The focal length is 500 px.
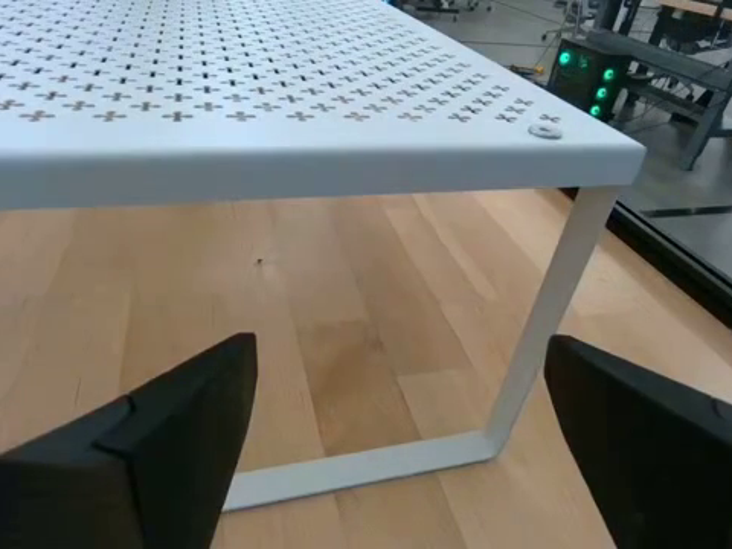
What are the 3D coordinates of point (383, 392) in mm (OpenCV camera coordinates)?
(9, 63, 265)

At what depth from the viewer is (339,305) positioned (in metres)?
0.32

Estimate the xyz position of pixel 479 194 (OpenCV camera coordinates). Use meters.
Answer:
(0.109, -0.077, 0.474)

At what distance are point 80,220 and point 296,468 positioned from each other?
25.8 cm

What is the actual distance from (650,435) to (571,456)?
190 mm

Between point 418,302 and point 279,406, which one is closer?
point 279,406

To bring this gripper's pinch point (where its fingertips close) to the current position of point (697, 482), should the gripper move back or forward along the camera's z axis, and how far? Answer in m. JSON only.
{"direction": "back", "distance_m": 0.043}

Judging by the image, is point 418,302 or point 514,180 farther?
point 418,302

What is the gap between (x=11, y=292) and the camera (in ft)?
0.95

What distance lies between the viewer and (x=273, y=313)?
304 mm

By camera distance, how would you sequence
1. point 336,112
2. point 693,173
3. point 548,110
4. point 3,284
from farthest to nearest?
point 693,173, point 3,284, point 548,110, point 336,112

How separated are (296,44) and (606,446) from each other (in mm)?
184

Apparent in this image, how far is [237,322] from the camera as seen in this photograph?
294 millimetres

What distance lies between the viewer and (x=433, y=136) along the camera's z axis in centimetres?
13.1

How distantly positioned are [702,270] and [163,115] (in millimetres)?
386

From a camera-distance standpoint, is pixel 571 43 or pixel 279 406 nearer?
pixel 279 406

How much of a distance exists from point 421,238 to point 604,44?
3481 millimetres

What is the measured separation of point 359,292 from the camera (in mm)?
332

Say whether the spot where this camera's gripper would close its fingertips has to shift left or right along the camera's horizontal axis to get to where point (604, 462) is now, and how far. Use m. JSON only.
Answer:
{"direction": "right", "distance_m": 0.032}

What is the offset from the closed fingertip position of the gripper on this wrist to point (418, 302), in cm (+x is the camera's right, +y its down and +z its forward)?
(2.5, 0.1, 22.1)

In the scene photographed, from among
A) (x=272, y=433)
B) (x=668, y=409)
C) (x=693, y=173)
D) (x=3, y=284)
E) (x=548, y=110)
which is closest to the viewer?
(x=668, y=409)

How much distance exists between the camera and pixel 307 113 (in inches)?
5.28

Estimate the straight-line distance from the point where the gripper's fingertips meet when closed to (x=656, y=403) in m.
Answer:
0.05

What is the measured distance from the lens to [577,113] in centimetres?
16.3

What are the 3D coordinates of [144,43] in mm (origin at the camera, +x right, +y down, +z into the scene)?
(-81, -84, 177)

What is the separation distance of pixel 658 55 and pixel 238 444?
361.0 cm

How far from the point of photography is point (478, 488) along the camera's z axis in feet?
0.73
